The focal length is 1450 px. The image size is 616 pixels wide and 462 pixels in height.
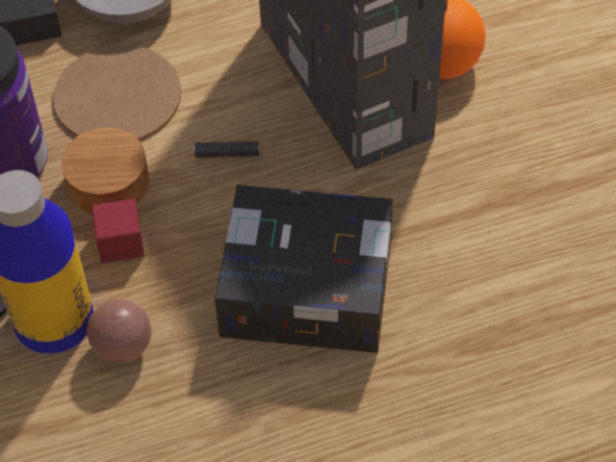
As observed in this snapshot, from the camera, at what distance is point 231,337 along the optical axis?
911 mm

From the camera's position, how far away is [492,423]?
0.875 meters

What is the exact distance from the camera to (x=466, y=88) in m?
1.029

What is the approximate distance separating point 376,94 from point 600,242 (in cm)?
17.7

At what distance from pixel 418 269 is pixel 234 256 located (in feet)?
0.415

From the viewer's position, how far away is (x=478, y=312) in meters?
0.921

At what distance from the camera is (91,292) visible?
3.068 ft

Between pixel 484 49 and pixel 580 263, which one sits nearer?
pixel 580 263

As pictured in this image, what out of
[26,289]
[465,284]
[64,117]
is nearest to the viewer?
[26,289]

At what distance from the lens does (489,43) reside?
41.45 inches

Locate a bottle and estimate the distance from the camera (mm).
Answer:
(40, 268), 834 mm

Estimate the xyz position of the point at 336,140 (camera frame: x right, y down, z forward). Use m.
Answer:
(0.020, -0.063, 1.002)

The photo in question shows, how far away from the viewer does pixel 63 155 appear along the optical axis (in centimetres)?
96.8

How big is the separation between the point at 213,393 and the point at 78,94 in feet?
0.856

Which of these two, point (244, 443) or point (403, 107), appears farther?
point (403, 107)

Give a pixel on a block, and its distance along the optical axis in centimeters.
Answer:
[117, 231], 92.7 centimeters

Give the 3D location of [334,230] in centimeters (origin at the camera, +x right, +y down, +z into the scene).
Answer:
(1.7, 0.0, 90.4)

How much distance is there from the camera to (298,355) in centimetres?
90.5

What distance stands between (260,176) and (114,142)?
101mm
